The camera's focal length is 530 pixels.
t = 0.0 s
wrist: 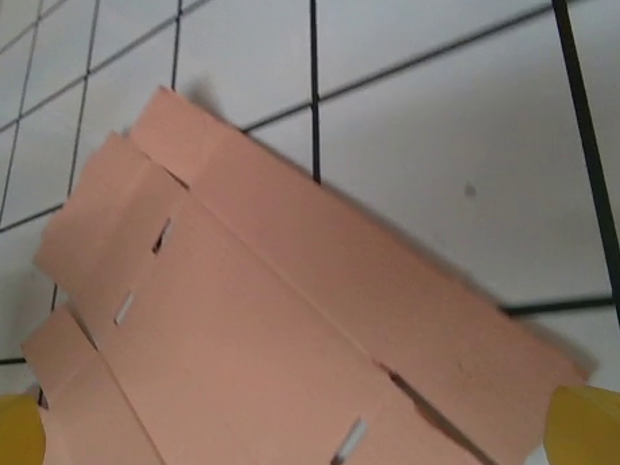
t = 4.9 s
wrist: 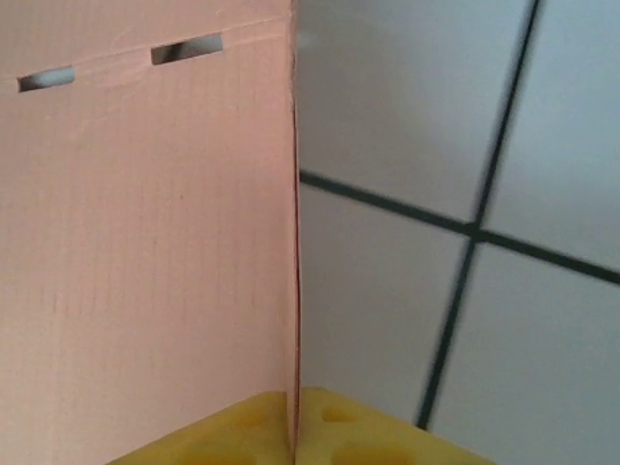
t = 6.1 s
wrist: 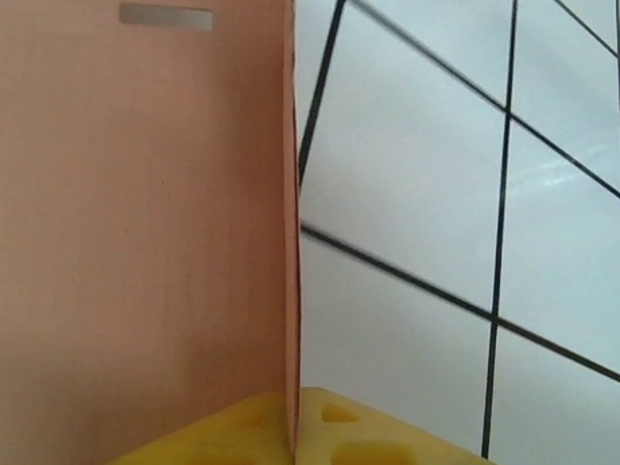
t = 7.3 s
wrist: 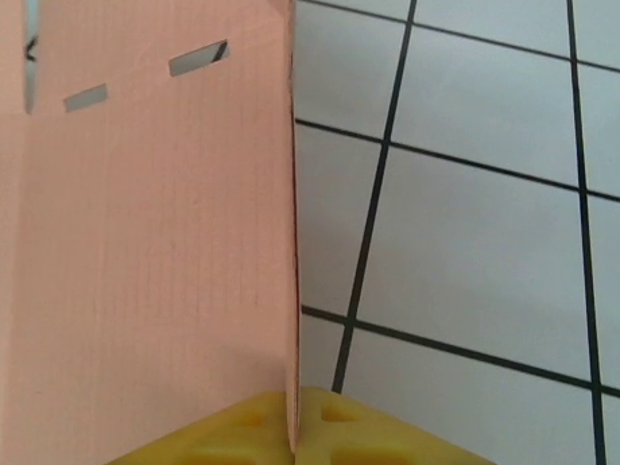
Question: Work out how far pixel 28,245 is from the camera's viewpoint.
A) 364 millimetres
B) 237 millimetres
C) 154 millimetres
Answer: C

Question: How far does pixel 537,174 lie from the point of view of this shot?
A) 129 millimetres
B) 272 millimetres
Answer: B

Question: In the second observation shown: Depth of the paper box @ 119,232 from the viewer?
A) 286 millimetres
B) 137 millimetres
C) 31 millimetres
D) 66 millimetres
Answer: B

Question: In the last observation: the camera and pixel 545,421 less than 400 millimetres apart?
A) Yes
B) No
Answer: A

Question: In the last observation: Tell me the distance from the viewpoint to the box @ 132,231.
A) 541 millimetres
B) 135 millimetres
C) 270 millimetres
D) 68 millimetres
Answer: B

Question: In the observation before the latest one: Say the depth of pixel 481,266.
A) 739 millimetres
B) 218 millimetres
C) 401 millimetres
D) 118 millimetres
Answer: B

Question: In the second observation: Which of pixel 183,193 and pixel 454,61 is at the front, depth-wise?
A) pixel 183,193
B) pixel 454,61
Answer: A

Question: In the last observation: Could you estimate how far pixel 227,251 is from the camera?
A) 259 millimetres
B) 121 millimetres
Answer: B

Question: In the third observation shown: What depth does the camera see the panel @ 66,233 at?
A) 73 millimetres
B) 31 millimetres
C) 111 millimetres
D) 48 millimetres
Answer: C

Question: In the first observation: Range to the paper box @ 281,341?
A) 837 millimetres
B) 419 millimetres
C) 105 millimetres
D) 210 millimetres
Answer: D

